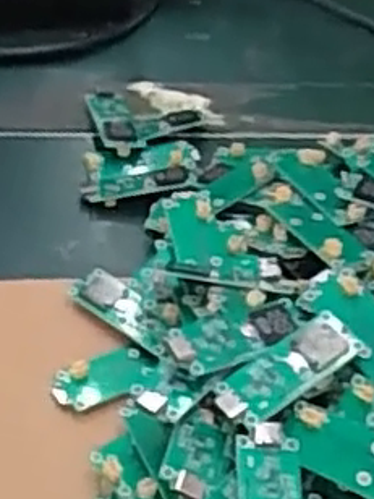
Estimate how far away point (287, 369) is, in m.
0.307
